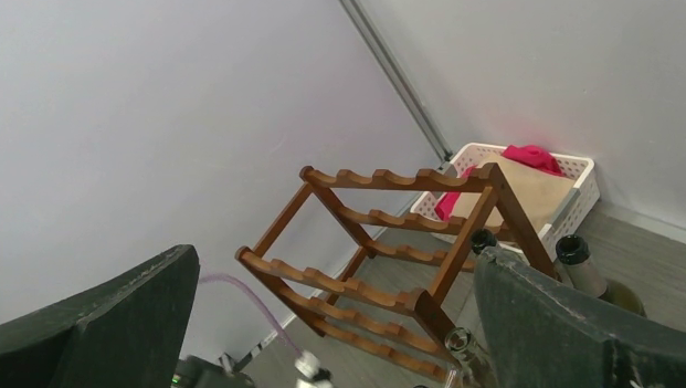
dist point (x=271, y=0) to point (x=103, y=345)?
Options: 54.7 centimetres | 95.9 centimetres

95.9 centimetres

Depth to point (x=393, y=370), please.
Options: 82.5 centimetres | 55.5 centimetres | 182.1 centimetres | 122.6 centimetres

82.5 centimetres

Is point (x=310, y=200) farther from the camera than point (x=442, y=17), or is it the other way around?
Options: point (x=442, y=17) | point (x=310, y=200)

point (x=310, y=200)

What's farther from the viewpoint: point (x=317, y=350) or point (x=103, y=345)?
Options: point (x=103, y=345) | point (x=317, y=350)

point (x=317, y=350)

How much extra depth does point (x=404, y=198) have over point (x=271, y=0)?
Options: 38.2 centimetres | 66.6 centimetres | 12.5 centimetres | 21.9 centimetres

21.9 centimetres

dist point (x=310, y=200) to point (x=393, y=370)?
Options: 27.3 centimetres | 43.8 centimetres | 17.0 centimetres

43.8 centimetres

